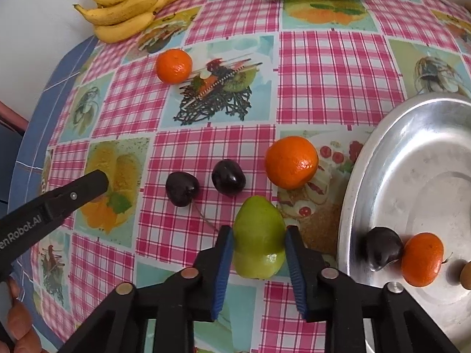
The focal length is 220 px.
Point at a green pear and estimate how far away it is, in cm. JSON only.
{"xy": [258, 222], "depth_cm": 12.1}
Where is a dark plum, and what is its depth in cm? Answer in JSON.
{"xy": [383, 248], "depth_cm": 11.6}
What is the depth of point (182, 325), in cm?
5.1
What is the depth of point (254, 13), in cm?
23.5
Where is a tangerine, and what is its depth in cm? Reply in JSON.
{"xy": [422, 258], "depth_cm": 10.1}
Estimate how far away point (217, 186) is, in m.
0.159
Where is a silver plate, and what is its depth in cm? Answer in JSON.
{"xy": [431, 151], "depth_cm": 14.3}
